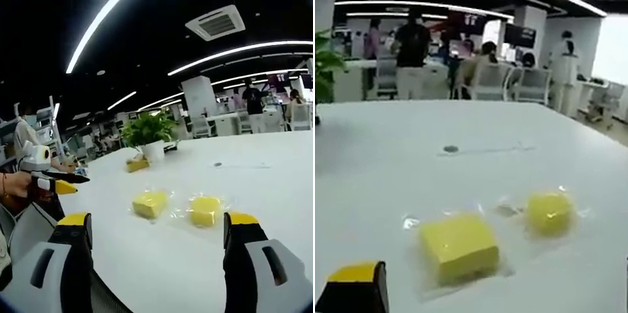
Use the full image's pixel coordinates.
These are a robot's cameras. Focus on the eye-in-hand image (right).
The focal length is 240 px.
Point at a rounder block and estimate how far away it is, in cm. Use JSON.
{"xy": [549, 213], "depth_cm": 37.1}
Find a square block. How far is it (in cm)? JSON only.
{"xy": [457, 247], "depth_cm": 26.8}
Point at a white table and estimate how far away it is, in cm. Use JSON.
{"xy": [367, 174], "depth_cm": 44.1}
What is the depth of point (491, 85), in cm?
282.5
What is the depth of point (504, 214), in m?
0.409
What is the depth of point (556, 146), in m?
0.766
